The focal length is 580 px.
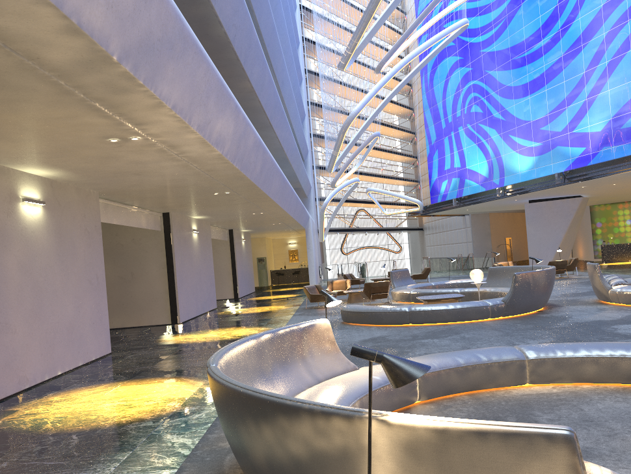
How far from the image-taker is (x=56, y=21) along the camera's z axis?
4.10 m

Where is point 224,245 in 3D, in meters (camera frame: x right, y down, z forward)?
(-4.52, 0.44, 28.56)

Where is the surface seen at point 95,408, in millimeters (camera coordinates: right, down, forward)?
(-2779, 2164, 7235)

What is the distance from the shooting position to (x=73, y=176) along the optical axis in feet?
33.9

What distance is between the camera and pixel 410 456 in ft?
7.45

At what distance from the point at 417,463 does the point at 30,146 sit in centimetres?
723

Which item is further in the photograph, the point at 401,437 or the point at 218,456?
the point at 218,456

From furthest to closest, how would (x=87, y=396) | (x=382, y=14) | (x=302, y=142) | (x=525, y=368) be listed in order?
(x=302, y=142) > (x=382, y=14) > (x=87, y=396) > (x=525, y=368)

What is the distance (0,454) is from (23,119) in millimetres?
3533

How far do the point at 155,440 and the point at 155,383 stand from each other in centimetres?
299

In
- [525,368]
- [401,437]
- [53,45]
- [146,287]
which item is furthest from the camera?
[146,287]

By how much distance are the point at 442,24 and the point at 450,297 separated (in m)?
30.6

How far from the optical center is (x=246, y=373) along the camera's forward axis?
485 centimetres

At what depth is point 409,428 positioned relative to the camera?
2.26 m

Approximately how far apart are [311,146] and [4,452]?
45306 mm

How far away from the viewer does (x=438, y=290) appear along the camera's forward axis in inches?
677

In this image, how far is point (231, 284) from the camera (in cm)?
2849

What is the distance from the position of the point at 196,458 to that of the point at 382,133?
5708 centimetres

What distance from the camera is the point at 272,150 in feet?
86.7

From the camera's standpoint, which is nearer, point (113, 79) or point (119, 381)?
point (113, 79)

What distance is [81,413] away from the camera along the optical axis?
7.02 metres

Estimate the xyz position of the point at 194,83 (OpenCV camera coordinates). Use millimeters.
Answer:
(-1446, -1824, 6957)

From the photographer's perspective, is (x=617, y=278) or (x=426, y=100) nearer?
(x=617, y=278)
